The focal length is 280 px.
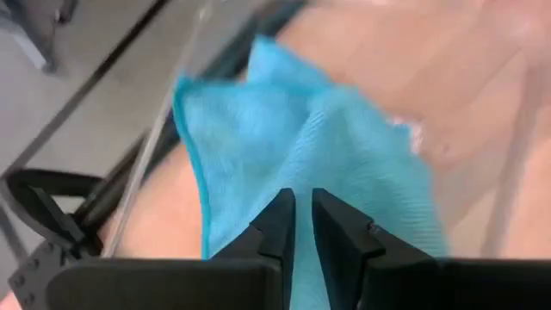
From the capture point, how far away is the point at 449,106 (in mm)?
208

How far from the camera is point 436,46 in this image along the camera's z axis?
217 millimetres

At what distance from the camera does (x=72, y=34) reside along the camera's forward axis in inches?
58.56

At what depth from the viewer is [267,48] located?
0.611 ft

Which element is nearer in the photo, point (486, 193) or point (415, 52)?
point (486, 193)

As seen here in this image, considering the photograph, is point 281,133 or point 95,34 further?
point 95,34

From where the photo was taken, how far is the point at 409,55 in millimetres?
221

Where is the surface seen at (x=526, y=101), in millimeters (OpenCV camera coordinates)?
(177, -41, 197)

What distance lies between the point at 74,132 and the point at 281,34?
1.516 meters

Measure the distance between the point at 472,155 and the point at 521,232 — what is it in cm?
5.8

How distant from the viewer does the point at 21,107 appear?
149.7cm

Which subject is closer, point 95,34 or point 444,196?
point 444,196

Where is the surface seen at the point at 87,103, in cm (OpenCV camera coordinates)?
(-95.5, -27.2, 138.5)

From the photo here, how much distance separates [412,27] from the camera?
224 millimetres

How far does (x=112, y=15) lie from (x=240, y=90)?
166.9 cm

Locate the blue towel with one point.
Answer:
[344,164]

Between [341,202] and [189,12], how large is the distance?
148.9 centimetres

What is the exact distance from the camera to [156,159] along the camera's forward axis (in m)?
0.259
